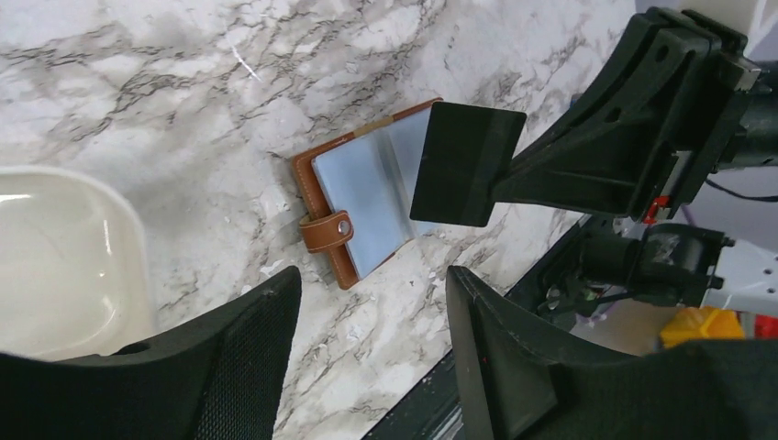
> Looking at this frame, how far are the fingertips from the wallet? In inches, please.
6.0
> Along the gripper's axis, how far is the card holder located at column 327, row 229 ahead of the jaws? In inches, please.
3.3
> In which direction and by how much should the end effector translate sideways to align with the card holder? In inches, please. Positive means right.
-1.4
